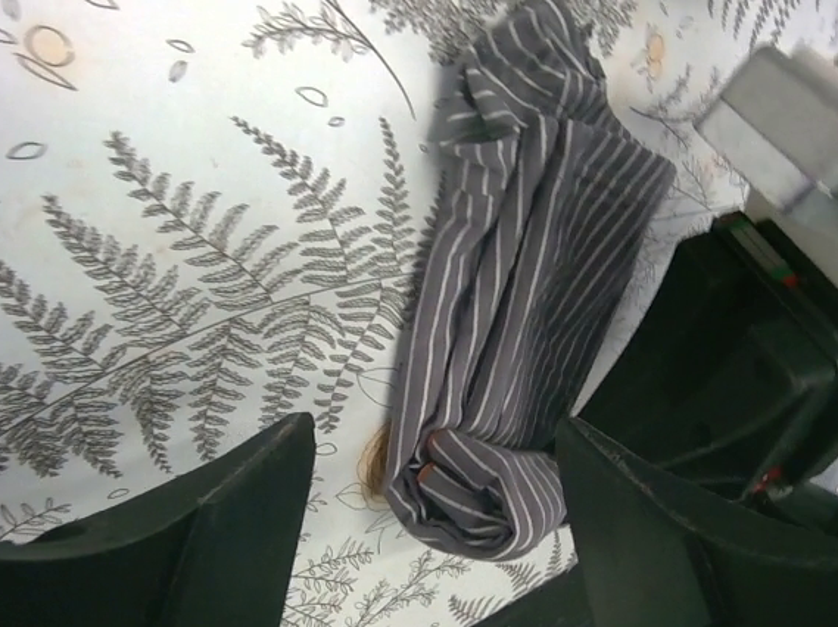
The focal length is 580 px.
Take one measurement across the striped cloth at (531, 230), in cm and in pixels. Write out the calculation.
Actual size ≈ 18.4 cm
Opposite edges: (433, 545), (588, 53)
Size in the image = √((588 − 433)² + (545 − 53)²) = 516 px
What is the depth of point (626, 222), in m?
0.223
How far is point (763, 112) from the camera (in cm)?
13.1
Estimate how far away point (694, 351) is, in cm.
19.0
